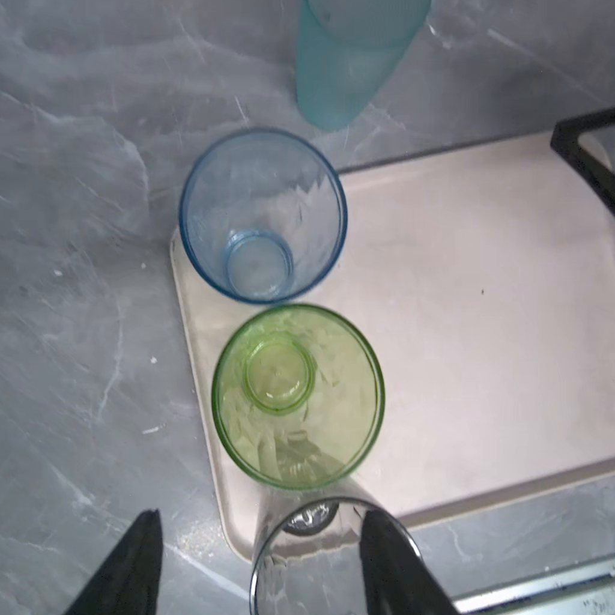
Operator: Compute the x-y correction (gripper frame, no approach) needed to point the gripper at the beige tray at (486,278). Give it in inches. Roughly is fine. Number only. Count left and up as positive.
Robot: [-8, -2]
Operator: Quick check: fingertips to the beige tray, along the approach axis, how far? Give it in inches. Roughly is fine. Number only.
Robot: 10
